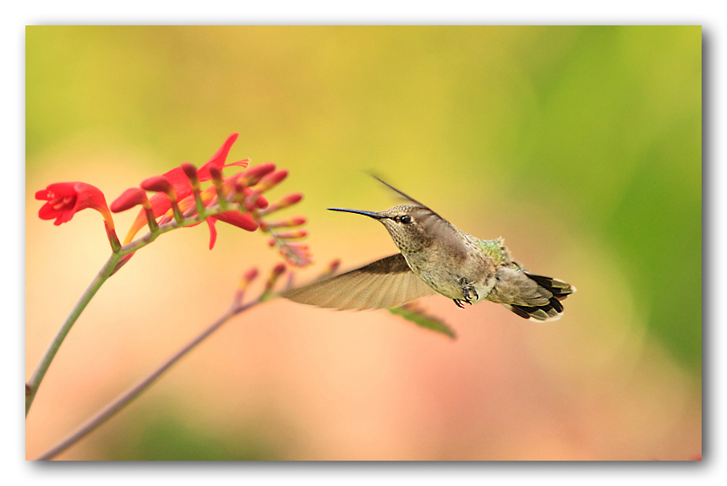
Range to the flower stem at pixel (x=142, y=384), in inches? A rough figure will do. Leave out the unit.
12
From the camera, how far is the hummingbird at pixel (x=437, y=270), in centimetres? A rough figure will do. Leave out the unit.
33
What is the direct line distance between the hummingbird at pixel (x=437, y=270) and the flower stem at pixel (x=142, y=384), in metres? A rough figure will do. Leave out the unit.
0.12
